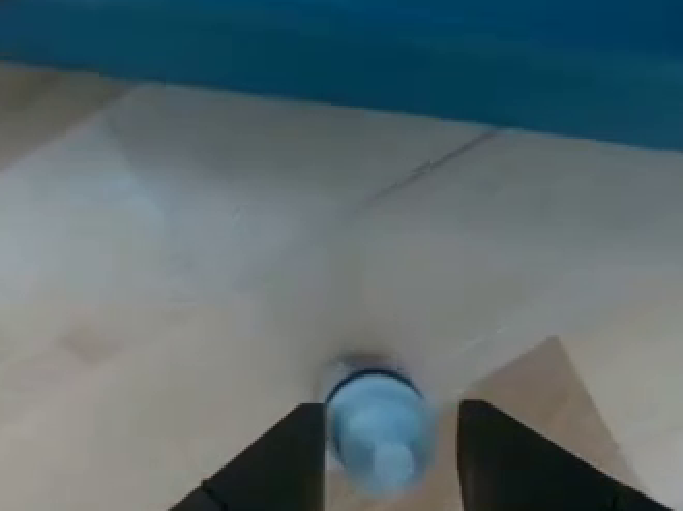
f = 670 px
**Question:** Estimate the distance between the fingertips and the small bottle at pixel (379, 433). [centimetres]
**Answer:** 0.8 centimeters

